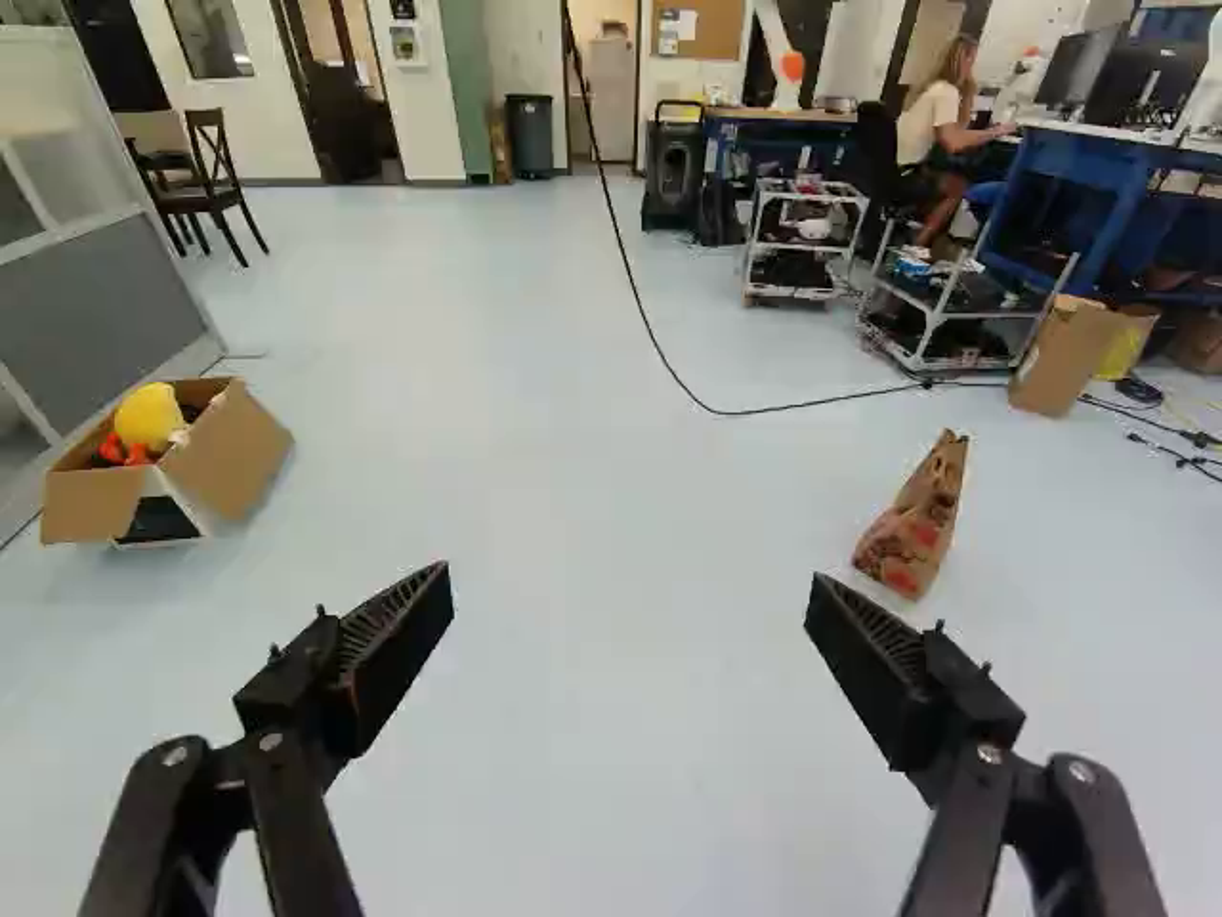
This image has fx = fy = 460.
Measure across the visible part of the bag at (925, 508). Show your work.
Physical span ≈ 43.9 cm
Edges: (882, 583), (967, 438)
Span in pixels = √((967 − 882)² + (583 − 438)²) = 168 px
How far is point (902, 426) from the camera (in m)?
1.84
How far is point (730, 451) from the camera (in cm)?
171.0
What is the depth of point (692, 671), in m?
1.06
